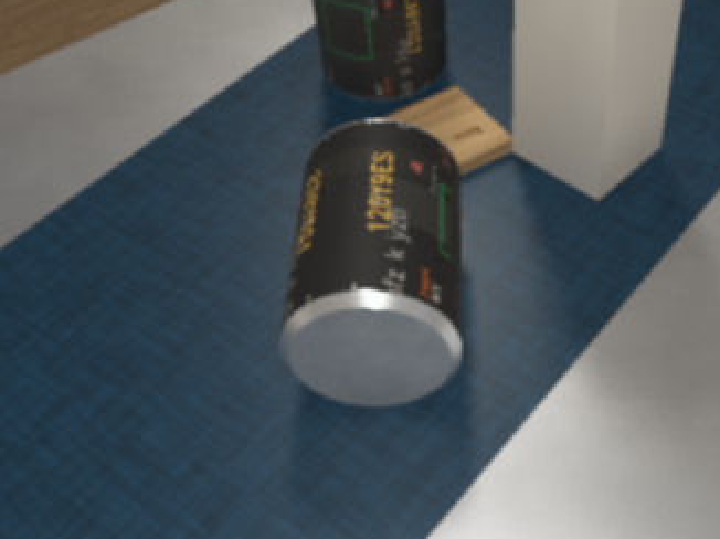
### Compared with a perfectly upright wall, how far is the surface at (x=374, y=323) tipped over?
0 deg

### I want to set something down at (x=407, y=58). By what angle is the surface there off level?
90 deg

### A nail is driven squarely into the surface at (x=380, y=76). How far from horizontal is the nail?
0 deg

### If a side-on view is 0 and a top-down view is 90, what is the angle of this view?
48 deg

